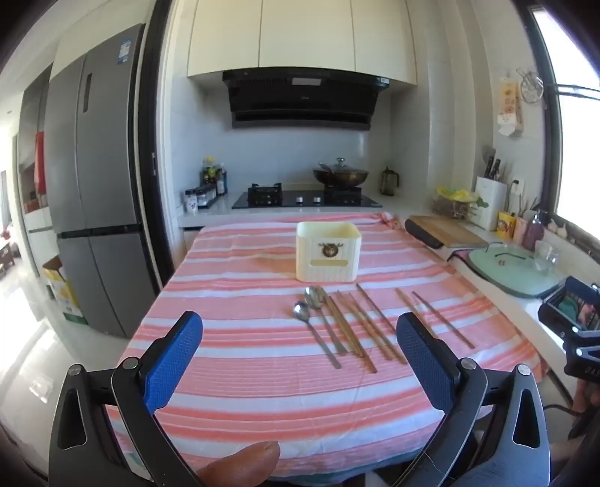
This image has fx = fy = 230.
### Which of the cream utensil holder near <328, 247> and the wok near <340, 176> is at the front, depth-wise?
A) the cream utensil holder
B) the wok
A

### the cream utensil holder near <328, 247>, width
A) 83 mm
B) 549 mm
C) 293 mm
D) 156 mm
D

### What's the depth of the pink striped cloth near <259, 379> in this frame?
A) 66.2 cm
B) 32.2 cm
B

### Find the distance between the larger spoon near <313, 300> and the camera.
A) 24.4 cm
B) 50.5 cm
B

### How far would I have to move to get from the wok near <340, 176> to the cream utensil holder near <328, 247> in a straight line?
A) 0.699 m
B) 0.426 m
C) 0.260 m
A

